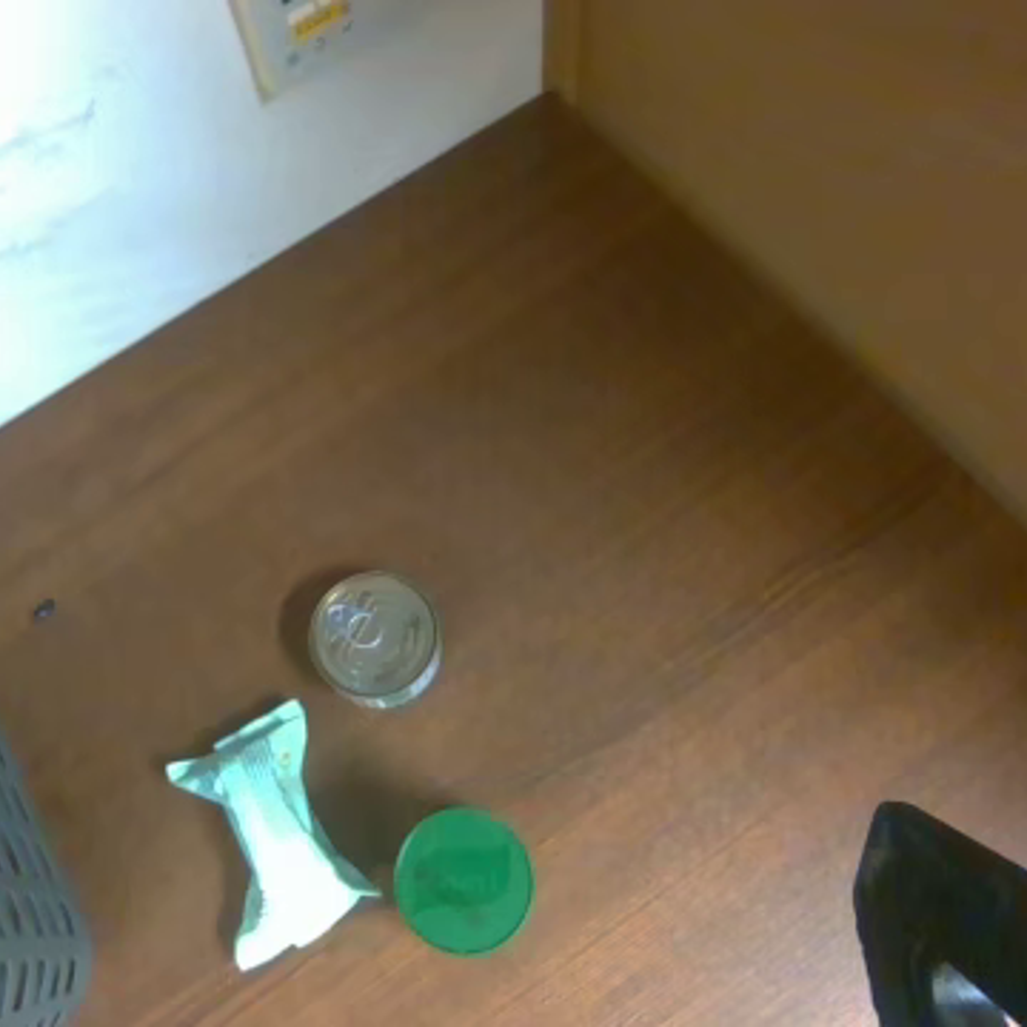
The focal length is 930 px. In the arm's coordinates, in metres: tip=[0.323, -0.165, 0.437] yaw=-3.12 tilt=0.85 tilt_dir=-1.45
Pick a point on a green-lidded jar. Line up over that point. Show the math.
Green-lidded jar: at (466, 865)
Spot straight below the gripper: (480, 901)
Gap right in the picture ~ -0.006 m
Gap up in the picture ~ 0.016 m
Picture right, in the arm's axes = (cos(yaw), sin(yaw)) = (cos(-3.12), sin(-3.12)) = (-1.000, -0.022)
Picture up, in the arm's axes = (-sin(yaw), cos(yaw)) = (0.022, -1.000)
Move = gap right * picture right + gap up * picture up = -0.006 * (-1.000, -0.022) + 0.016 * (0.022, -1.000) = (0.006, -0.016) m
Goal = tip + move = (0.323, -0.165) + (0.006, -0.016) = (0.329, -0.181) m
Length of the move = sqrt(0.006**2 + (-0.016)**2) = 0.017 m
Lined up before the move (within 0.02 m)? 0.017 < 0.02, so yes
